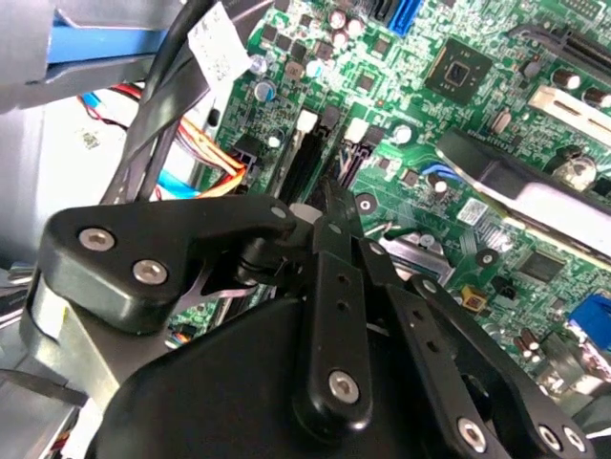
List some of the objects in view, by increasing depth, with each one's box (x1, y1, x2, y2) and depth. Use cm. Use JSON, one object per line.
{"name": "black cable", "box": [101, 0, 273, 204], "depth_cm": 10.5}
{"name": "black cable", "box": [120, 44, 193, 202], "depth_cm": 13.0}
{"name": "black cable", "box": [136, 120, 180, 201], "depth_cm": 13.6}
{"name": "orange wire", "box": [179, 125, 237, 176], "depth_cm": 14.2}
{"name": "black memory slot", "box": [508, 25, 611, 86], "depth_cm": 14.9}
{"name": "orange wire", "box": [197, 168, 246, 198], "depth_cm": 15.2}
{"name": "white expansion slot", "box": [528, 85, 611, 146], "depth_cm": 15.5}
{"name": "green motherboard", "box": [216, 0, 611, 369], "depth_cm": 15.9}
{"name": "black cable", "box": [0, 369, 89, 407], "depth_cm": 16.6}
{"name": "black memory slot", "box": [278, 133, 324, 205], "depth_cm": 16.8}

